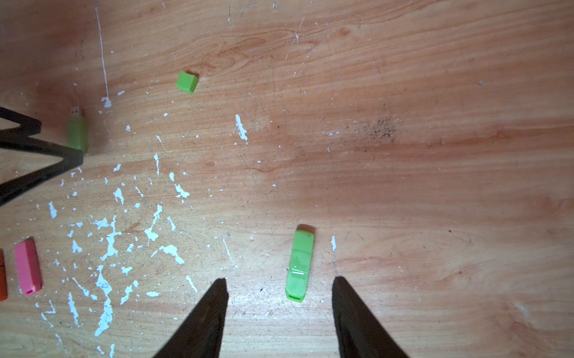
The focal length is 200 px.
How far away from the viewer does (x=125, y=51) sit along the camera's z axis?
9.60 inches

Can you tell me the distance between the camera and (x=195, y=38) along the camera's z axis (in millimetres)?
228

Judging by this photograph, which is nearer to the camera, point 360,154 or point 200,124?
point 360,154

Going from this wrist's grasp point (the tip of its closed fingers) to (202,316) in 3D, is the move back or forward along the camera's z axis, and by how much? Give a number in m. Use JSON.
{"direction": "back", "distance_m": 0.024}

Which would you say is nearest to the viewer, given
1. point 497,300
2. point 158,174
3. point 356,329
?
point 356,329

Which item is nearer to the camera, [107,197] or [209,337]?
[209,337]

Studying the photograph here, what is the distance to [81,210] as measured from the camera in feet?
0.779

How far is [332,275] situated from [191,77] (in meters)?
0.235

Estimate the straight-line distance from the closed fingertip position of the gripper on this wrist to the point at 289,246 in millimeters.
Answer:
99

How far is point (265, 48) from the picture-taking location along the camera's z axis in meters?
0.211

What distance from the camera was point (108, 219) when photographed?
230mm

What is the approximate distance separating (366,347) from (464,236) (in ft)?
0.534

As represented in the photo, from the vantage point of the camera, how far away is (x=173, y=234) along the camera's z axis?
21.5cm

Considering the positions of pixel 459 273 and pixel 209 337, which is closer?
pixel 209 337

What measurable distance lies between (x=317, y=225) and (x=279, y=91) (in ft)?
0.428

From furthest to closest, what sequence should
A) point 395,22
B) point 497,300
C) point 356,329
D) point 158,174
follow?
point 158,174 > point 395,22 > point 497,300 > point 356,329

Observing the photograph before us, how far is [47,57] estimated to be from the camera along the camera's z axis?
267 mm

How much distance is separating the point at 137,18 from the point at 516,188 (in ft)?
1.378

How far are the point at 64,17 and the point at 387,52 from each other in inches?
15.99

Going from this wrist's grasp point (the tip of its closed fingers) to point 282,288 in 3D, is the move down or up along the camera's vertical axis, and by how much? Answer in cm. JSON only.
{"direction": "down", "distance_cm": 5.0}

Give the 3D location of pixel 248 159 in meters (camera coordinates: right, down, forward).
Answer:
(-0.033, -0.015, 0.206)

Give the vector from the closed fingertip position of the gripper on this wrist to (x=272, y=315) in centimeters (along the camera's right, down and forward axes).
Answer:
(-0.9, 7.4, 9.5)

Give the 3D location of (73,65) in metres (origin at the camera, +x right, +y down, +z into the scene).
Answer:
(-0.266, -0.131, 0.257)

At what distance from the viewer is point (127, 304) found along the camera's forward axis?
218 mm

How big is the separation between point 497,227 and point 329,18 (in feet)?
0.753

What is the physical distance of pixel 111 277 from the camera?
0.224 m

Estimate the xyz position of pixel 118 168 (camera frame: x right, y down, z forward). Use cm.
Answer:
(-18.9, -0.7, 23.3)
